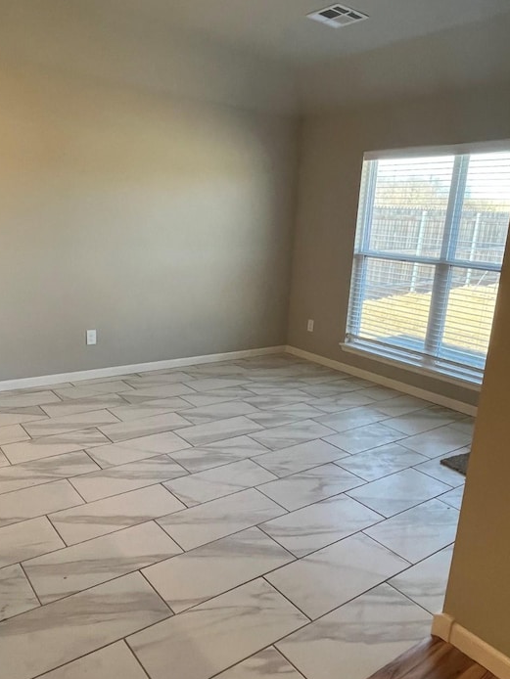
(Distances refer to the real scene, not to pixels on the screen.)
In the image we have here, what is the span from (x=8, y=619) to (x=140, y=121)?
362 centimetres

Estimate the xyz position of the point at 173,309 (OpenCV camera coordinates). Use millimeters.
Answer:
(-713, -260, 4833)

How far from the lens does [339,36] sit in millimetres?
3729

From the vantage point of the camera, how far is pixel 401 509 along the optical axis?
2689mm

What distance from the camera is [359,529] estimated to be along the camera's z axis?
248 centimetres

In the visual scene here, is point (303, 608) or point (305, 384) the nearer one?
point (303, 608)

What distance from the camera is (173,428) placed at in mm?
3531

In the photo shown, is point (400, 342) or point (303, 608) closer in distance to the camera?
point (303, 608)

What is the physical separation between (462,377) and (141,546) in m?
2.83

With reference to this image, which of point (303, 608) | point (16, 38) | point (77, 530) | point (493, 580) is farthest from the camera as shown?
point (16, 38)

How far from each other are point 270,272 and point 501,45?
2673mm

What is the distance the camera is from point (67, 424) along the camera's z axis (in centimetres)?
349

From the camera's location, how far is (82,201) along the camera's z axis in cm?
414

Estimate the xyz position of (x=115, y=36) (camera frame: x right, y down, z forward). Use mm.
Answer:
(-934, -2018, 3720)

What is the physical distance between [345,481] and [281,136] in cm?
346

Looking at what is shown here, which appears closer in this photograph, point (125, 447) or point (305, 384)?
point (125, 447)

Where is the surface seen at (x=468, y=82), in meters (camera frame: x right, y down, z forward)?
(1.46, -1.76, 3.83)

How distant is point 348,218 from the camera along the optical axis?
16.0ft

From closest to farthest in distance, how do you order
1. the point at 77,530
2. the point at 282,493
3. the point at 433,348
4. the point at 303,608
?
1. the point at 303,608
2. the point at 77,530
3. the point at 282,493
4. the point at 433,348

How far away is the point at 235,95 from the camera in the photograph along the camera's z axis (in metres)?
4.62

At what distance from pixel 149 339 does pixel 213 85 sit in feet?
6.99

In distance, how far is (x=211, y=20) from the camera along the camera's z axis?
3.54 meters

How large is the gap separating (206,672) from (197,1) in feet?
11.2
